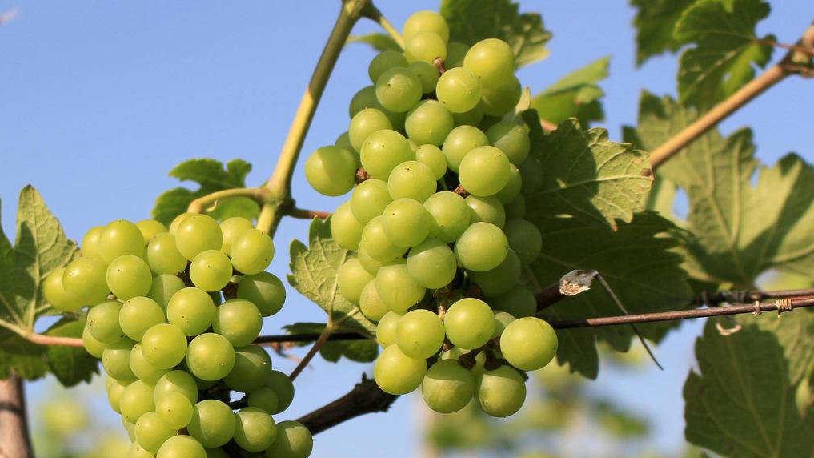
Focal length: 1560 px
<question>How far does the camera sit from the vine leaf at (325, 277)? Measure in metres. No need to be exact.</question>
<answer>0.56 metres</answer>
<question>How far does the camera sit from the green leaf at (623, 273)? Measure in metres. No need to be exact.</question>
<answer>0.62 metres</answer>
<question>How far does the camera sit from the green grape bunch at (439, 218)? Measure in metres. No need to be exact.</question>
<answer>0.52 metres</answer>
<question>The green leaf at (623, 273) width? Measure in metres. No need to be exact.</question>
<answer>0.07 metres</answer>
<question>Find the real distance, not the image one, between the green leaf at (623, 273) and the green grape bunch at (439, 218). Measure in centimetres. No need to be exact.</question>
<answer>14 centimetres</answer>
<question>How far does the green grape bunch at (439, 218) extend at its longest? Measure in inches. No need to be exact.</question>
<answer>5 inches</answer>
